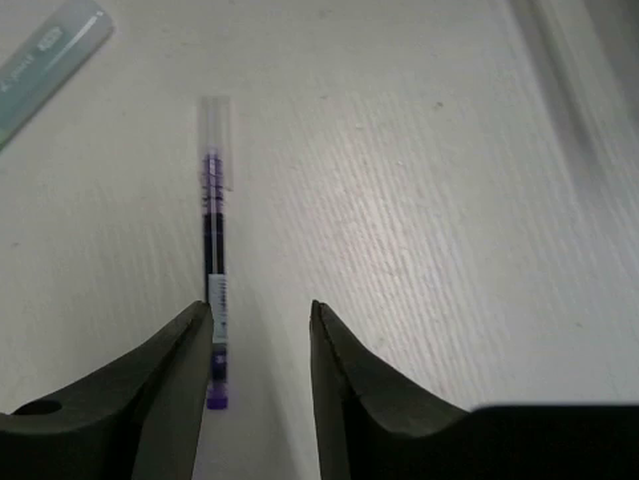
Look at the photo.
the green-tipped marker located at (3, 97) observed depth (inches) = 9
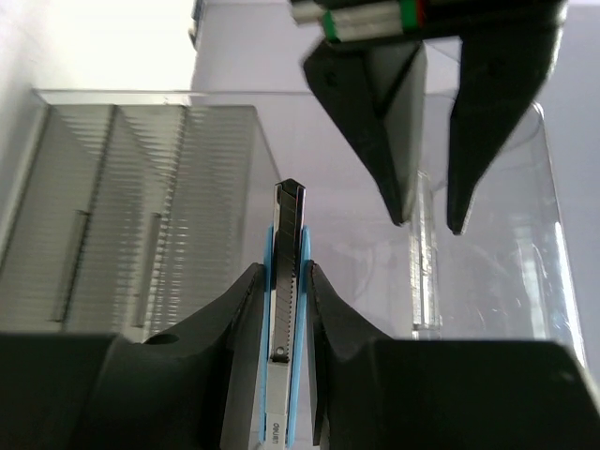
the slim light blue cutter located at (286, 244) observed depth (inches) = 5
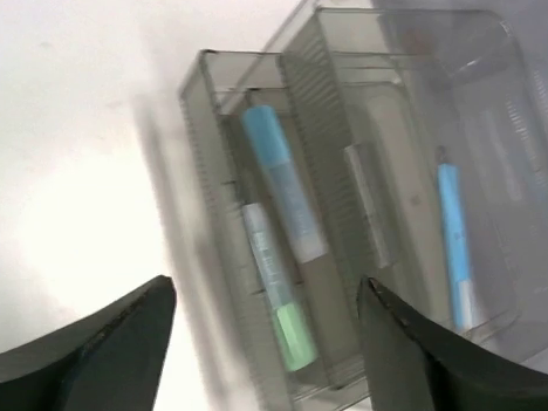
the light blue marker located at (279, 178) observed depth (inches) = 13
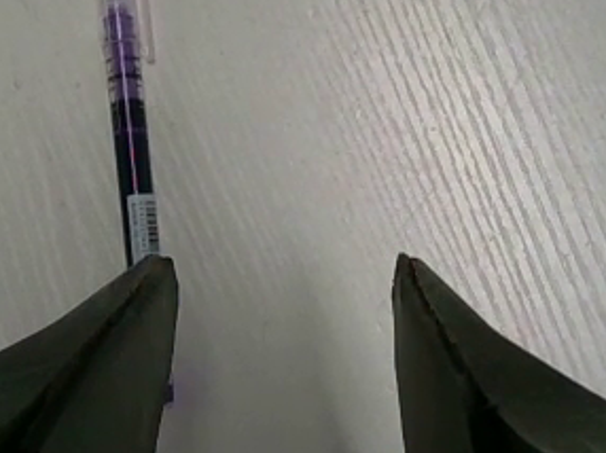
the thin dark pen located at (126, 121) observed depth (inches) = 9
